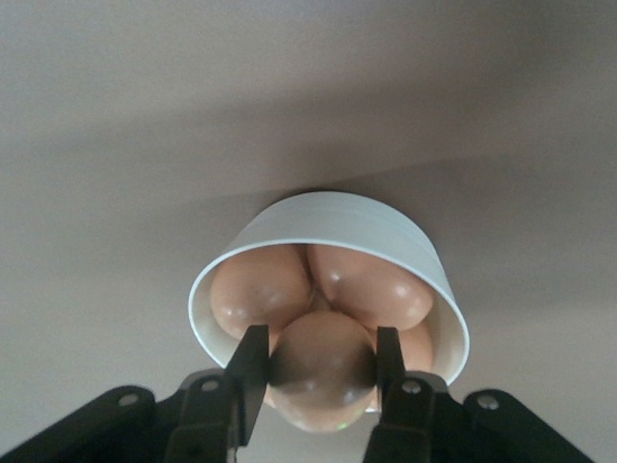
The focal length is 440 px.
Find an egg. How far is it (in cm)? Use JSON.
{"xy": [364, 286], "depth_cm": 16.3}
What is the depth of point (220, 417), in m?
0.104
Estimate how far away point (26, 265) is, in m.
0.252
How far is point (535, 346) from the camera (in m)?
0.248
